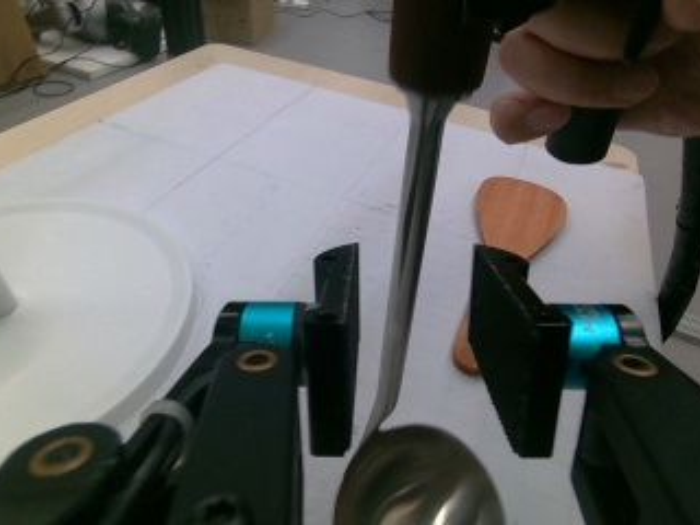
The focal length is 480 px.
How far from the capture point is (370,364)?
27.4 cm

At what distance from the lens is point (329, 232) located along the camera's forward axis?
0.36 meters

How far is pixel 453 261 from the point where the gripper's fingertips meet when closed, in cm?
24.4

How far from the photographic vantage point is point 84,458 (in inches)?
2.09

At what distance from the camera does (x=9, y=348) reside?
0.828ft

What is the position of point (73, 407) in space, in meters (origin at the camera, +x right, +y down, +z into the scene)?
(-0.131, 0.069, 0.230)

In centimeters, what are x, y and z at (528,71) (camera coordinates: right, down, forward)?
(6.0, -6.4, 15.6)

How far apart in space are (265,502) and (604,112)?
175 millimetres

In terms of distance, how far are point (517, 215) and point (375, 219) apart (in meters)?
0.12

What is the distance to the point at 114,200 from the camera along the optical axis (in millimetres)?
370

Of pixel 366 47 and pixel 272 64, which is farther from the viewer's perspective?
pixel 366 47

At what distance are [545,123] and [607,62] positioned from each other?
0.088 ft

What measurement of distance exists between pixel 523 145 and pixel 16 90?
214.9 centimetres

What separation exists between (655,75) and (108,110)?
0.48 meters

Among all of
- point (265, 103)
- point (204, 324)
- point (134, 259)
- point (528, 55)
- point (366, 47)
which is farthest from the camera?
point (366, 47)

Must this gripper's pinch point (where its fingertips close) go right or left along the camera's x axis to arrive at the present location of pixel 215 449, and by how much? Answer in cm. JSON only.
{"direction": "left", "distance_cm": 2.8}

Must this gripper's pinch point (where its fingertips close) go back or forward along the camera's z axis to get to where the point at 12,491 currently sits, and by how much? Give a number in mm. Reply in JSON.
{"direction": "back", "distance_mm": 64}

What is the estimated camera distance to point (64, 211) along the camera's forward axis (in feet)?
1.12

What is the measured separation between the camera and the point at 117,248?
31.5cm

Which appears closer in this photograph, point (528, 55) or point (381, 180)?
point (528, 55)

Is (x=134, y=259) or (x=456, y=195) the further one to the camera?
(x=456, y=195)

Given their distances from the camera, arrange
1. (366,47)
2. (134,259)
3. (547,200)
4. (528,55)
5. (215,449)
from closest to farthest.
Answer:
(215,449) < (528,55) < (134,259) < (547,200) < (366,47)

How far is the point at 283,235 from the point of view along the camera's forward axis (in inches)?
13.99

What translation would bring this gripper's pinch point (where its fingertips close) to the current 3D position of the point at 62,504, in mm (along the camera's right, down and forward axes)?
(-43, 16, -65)

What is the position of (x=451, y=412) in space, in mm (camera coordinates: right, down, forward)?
(55, 81, 254)

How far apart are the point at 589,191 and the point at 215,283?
0.35 meters

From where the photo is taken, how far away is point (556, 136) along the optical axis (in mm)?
180
